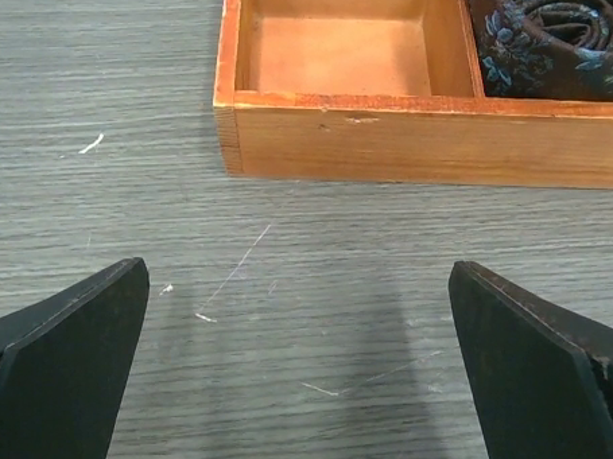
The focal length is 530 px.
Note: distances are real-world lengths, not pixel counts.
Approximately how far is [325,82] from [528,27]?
93 millimetres

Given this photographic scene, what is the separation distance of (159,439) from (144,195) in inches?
3.56

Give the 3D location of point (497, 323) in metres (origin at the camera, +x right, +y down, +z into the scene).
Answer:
(0.041, 0.020, 0.115)

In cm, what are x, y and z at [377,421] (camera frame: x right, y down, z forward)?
(2.4, 6.4, 17.9)

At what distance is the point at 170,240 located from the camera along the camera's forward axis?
202mm

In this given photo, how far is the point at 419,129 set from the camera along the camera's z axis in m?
0.181

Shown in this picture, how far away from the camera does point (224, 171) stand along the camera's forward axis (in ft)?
0.705

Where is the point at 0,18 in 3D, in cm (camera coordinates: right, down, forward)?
(-14.4, -10.0, 24.3)

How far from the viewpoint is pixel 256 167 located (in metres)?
0.207

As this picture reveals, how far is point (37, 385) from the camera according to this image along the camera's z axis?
9.1cm

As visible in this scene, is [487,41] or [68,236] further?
[68,236]

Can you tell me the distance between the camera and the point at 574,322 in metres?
0.097

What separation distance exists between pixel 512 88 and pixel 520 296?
0.095 meters

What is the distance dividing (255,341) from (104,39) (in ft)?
0.515

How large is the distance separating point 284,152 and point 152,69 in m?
0.084

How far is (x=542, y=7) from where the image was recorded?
0.684 ft

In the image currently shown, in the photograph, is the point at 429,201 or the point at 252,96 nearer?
the point at 252,96

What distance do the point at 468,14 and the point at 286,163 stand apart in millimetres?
87

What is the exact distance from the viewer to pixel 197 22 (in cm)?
24.7

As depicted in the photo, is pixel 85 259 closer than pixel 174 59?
Yes

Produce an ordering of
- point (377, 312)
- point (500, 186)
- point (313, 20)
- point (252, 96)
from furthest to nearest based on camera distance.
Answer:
1. point (313, 20)
2. point (500, 186)
3. point (377, 312)
4. point (252, 96)

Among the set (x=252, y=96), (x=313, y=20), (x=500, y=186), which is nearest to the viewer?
(x=252, y=96)

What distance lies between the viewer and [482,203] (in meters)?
0.215
